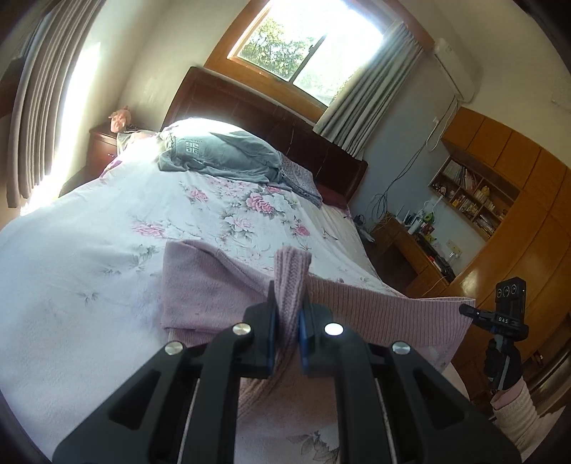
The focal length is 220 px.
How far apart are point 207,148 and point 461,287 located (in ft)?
7.291

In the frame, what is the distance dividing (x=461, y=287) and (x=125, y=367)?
2201 mm

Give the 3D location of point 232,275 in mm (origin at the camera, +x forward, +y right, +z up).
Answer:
(355, -91, -69)

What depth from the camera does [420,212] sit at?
247.1 cm

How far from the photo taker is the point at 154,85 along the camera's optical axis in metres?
1.184

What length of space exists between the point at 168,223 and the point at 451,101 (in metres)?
2.968

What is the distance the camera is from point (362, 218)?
226.9 centimetres

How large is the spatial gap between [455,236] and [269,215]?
240.3 centimetres

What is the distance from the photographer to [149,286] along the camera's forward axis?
302 millimetres

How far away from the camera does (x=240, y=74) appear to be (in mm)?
1330

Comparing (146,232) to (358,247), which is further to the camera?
(358,247)

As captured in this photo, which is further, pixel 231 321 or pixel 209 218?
pixel 209 218

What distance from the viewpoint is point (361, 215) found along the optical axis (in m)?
2.258

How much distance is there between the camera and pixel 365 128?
168.7 cm

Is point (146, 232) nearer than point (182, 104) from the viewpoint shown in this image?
Yes

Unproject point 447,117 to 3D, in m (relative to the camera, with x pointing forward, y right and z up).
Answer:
(1.810, 1.916, 1.386)

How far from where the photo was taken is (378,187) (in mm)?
2244
